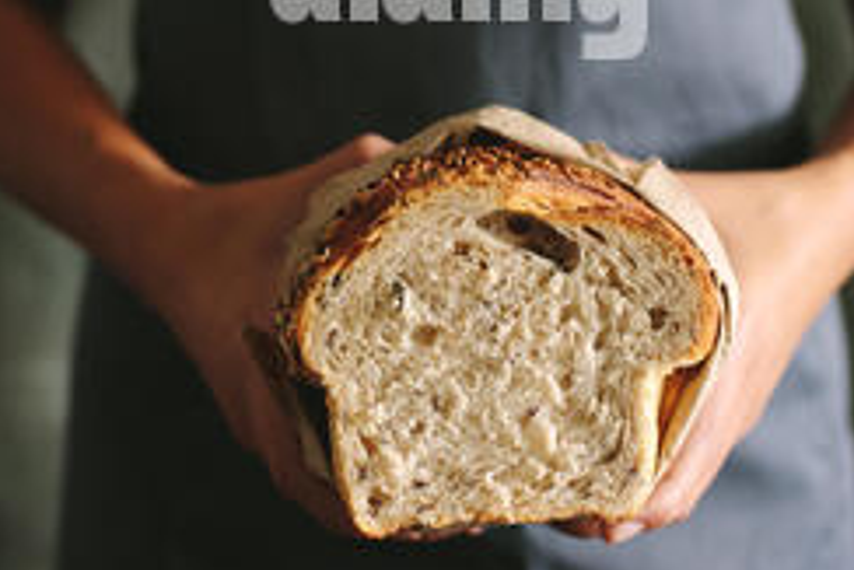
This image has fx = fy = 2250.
In reality, the paper wrapping is 138 mm wide.
The span of the bread loaf at pixel (502, 326) from edge to edge is 129 mm.
Judging by eye, the bread loaf at pixel (502, 326) is 711 mm from the camera.
